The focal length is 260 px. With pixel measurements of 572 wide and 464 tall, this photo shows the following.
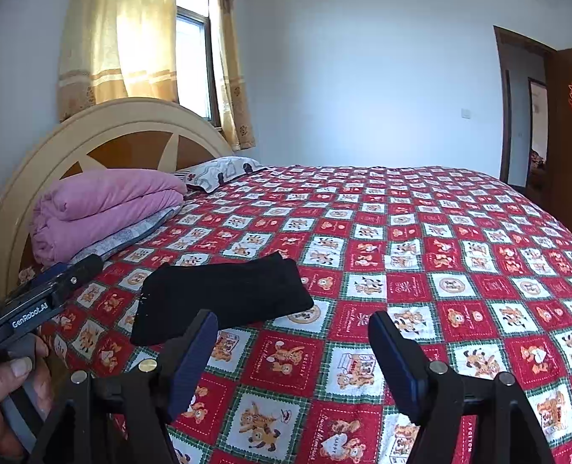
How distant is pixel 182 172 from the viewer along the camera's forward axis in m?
1.261

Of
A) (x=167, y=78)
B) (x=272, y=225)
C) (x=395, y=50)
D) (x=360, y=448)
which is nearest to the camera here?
(x=360, y=448)

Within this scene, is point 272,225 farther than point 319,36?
No

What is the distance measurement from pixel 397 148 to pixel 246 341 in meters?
2.350

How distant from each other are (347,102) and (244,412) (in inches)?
96.88

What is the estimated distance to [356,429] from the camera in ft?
0.699

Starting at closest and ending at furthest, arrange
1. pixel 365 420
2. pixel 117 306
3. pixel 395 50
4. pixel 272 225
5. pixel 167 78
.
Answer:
pixel 365 420 < pixel 117 306 < pixel 272 225 < pixel 167 78 < pixel 395 50

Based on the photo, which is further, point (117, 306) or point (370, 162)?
point (370, 162)

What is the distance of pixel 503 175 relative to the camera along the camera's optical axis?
6.185 ft

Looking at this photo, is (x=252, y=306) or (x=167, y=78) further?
(x=167, y=78)

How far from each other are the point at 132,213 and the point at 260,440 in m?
0.730

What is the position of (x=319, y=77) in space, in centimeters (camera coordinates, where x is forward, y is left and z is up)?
(212.4, -30.3, 147.1)

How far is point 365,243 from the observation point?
0.617 metres

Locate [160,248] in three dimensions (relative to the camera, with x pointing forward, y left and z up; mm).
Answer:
(658, 349, -43)

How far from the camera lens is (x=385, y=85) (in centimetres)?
197.8

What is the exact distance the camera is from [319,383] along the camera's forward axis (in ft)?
0.910

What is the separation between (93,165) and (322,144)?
2.012 m

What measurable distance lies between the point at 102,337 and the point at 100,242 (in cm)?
34.9

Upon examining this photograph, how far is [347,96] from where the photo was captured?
2.134 m

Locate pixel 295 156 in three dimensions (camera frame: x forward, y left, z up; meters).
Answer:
(2.532, -0.093, 0.759)

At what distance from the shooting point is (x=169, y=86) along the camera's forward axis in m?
1.231

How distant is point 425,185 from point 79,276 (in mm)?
1242

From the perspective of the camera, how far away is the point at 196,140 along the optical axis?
153.0 cm
